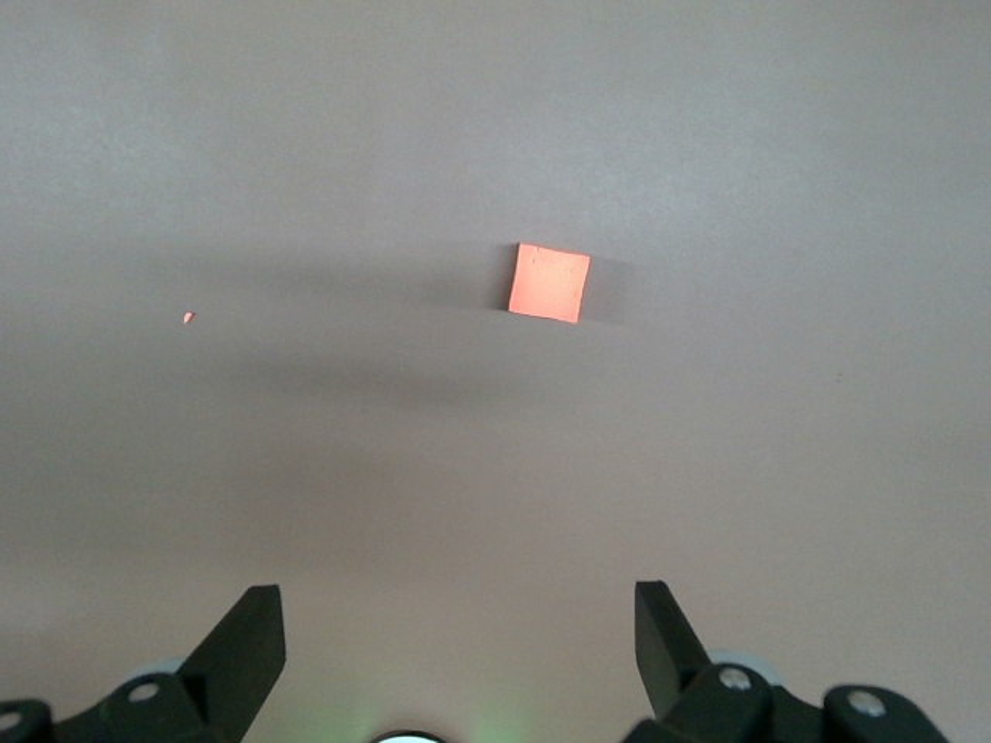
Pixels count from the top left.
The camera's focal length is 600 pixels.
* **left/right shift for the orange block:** Right by 5.8 cm.
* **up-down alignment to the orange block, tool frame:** Up by 9.4 cm.
